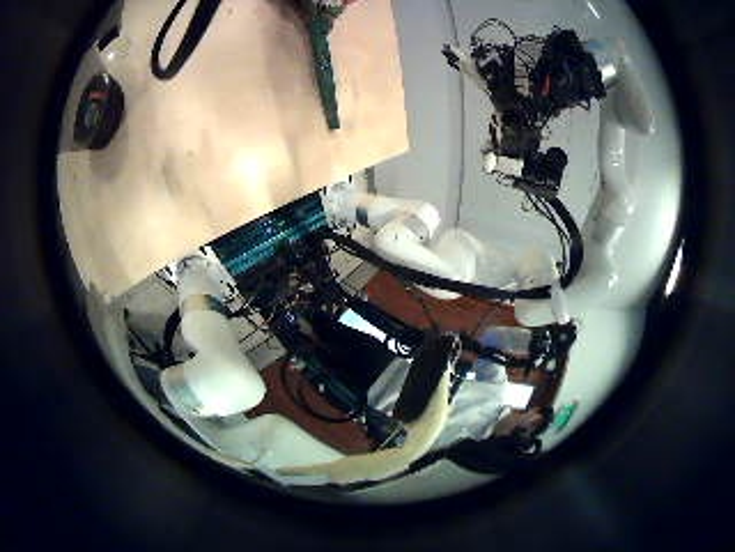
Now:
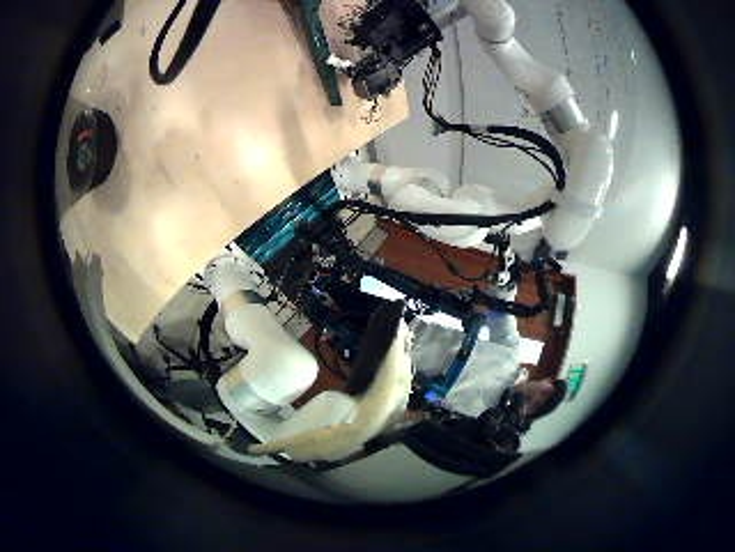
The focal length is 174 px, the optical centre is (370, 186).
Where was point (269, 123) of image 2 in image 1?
[265, 136]
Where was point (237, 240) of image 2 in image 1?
[214, 244]
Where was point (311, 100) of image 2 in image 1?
[309, 120]
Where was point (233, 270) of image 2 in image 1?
[203, 274]
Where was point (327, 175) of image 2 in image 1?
[316, 197]
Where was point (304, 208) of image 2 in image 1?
[287, 227]
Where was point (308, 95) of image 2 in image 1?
[308, 116]
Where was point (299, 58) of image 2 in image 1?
[303, 78]
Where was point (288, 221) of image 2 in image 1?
[268, 238]
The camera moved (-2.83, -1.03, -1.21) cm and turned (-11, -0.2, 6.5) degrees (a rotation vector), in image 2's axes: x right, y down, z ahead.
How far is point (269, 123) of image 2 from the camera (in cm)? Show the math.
Match in image 1: (265, 136)
Lens distortion: too large to triangulate
Depth by eye ≈ 31.0 cm
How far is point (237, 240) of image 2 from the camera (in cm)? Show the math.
Match in image 1: (214, 244)
Lens distortion: too large to triangulate
Depth by eye ≈ 33.3 cm
